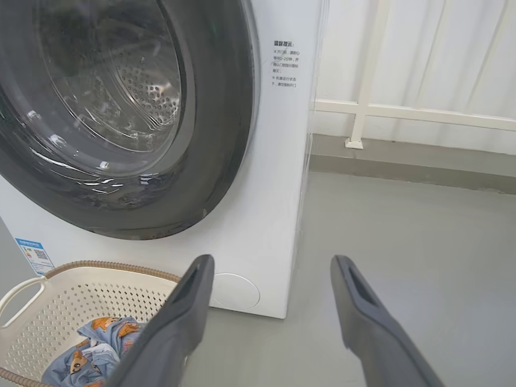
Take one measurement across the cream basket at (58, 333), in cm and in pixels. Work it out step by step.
Actual size ~ 22.0 cm
Edges: (19, 386), (111, 262)
Apparent size = sqrt((111 - 19)**2 + (386 - 262)**2) = 154 px
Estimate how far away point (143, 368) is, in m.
0.062
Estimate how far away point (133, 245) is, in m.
0.524
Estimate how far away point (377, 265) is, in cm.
71.7
